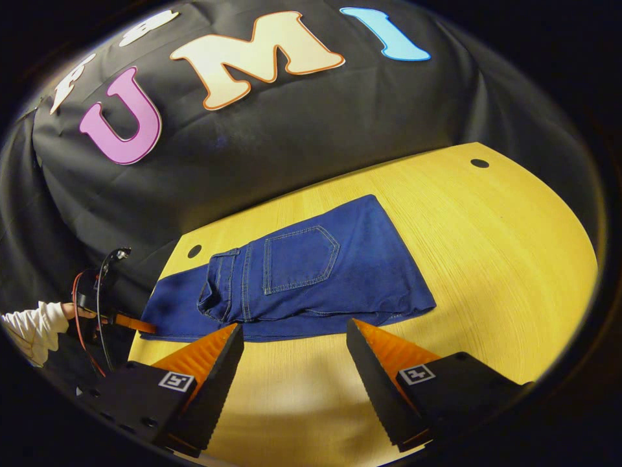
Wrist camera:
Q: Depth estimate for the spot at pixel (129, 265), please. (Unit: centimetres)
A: I'd estimate 66.2 centimetres.
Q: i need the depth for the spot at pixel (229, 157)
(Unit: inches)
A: Maybe 18.4 inches.
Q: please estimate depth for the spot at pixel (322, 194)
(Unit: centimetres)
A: Approximately 53.6 centimetres.
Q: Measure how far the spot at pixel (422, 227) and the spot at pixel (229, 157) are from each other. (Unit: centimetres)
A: Estimated: 47.2 centimetres.
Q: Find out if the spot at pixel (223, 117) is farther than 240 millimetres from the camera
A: yes
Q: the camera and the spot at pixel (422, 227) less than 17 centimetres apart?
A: no
